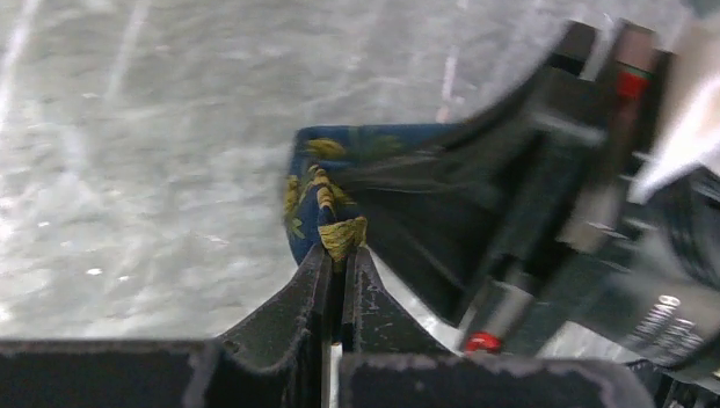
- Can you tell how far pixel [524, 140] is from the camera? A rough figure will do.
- Looks like 12 cm.
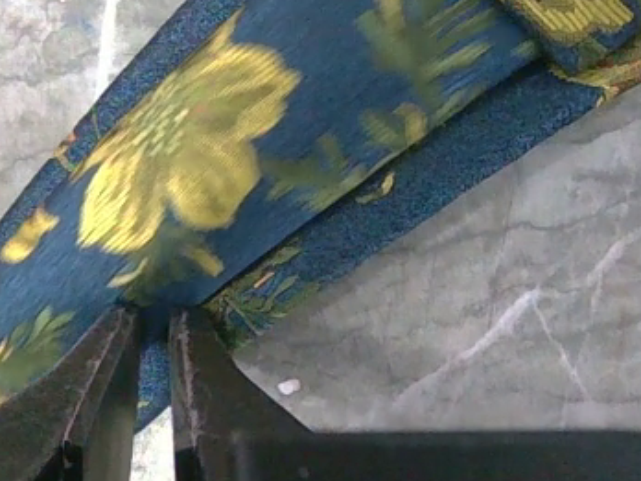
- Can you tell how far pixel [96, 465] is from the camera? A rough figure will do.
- Looks like 9 cm.
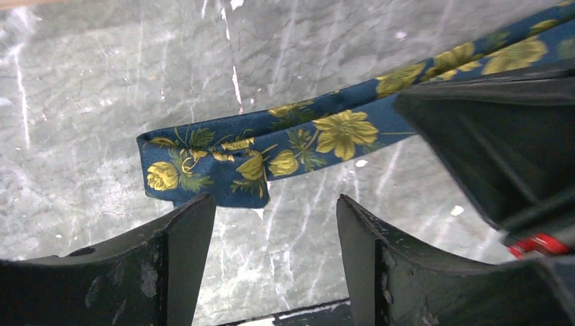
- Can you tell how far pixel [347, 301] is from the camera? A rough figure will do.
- Looks like 28 cm.
